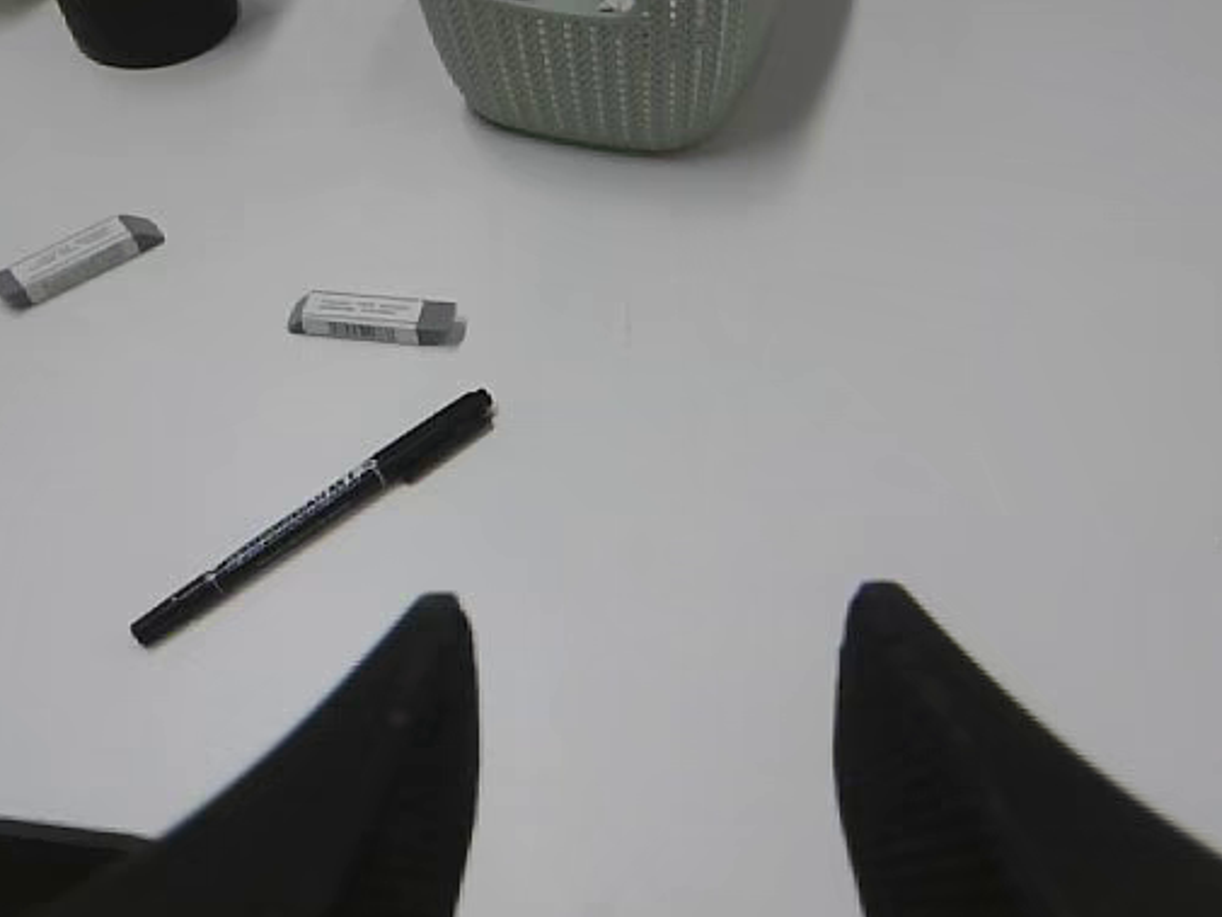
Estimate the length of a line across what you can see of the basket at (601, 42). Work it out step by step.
Actual size ≈ 14.0 cm
Edges: (427, 24), (768, 24)
Size in the image = 768 - 427 = 341 px
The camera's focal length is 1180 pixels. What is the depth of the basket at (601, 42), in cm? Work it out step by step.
Depth = focal length · actual size / size in the image = 1180 · 14.0 / 341 = 48.4 cm
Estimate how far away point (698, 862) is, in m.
0.328
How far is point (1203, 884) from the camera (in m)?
0.071
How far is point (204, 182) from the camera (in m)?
0.504
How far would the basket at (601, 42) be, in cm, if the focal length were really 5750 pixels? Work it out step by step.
Depth = focal length · actual size / size in the image = 5750 · 14.0 / 341 = 236.1 cm
